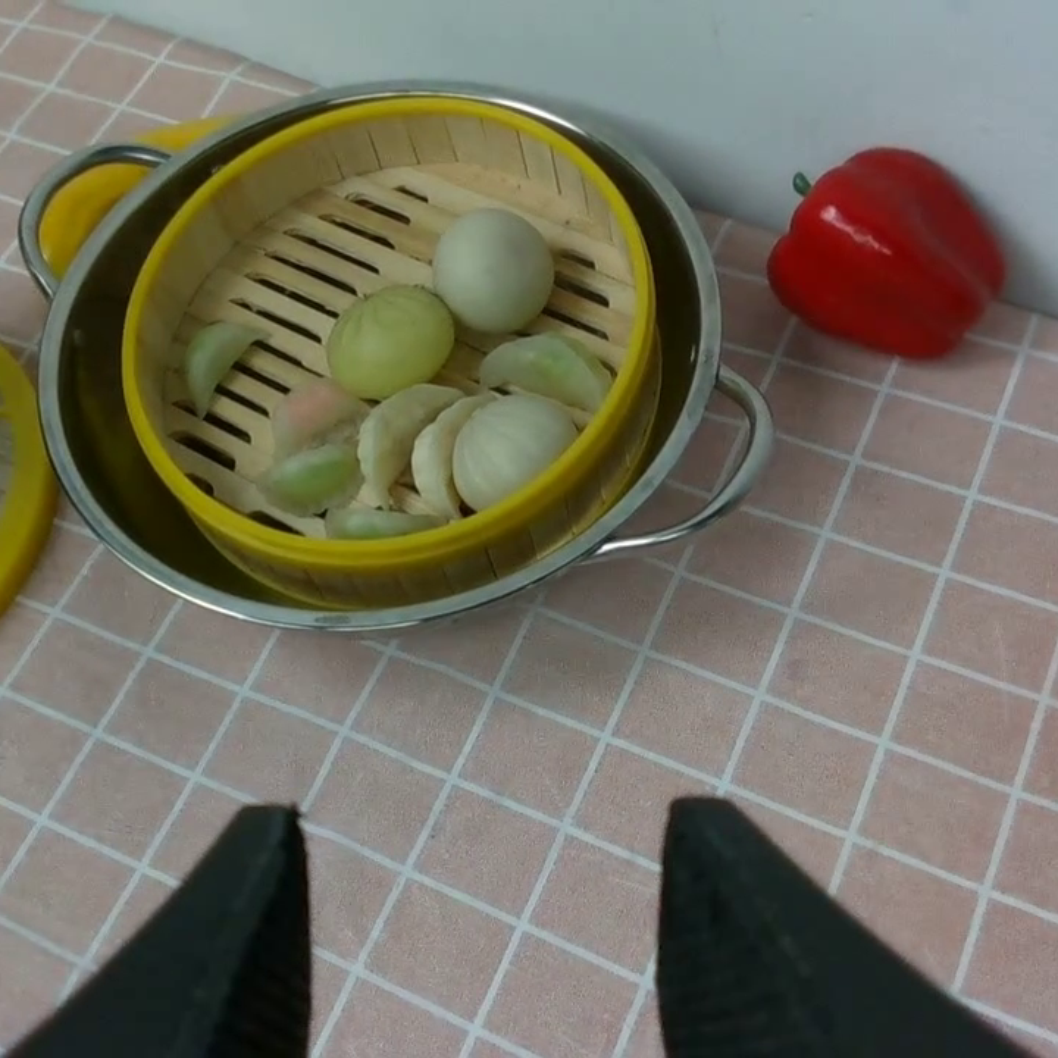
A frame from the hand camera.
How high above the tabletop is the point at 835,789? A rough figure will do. About 0 in
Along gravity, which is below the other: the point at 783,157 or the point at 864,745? The point at 864,745
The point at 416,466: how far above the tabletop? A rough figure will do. About 2 in
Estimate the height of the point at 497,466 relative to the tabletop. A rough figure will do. About 3 in
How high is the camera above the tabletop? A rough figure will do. About 19 in
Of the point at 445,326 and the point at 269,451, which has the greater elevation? The point at 445,326
